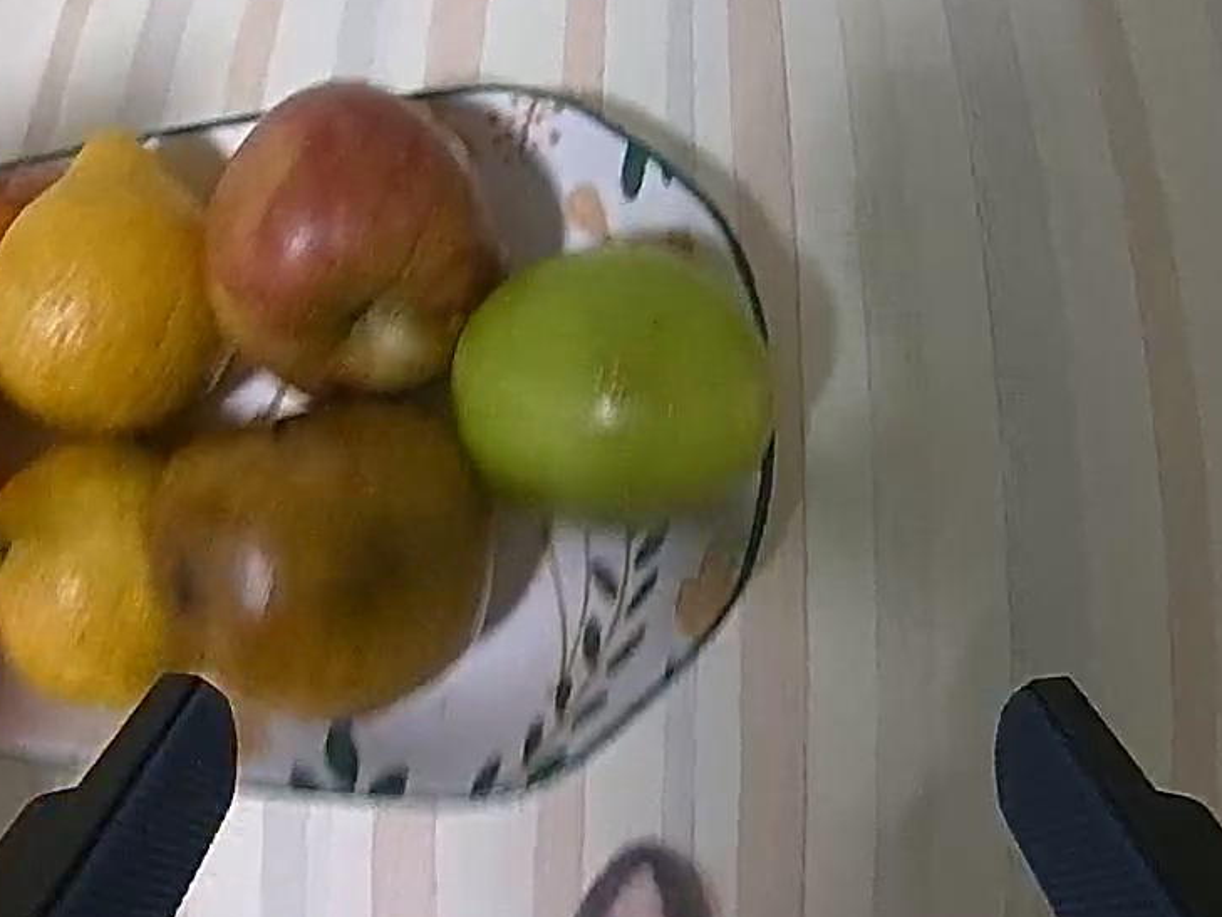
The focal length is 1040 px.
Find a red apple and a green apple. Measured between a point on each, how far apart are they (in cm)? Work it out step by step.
Red apple: pixel (352, 237), depth ≈ 18.9 cm
Green apple: pixel (614, 388), depth ≈ 17.6 cm
Gap in the image plane ≈ 5.6 cm
Depth gap = 18.9 - 17.6 = 1.3 cm
Straight-line distance = √(gap in the image plane² + depth gap²) = √(5.6² + 1.3²) = 5.7 cm
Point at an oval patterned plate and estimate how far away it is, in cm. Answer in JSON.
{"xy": [595, 614], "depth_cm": 21.6}
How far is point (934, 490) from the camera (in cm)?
22.4
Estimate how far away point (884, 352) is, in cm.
23.5
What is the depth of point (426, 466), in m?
0.185
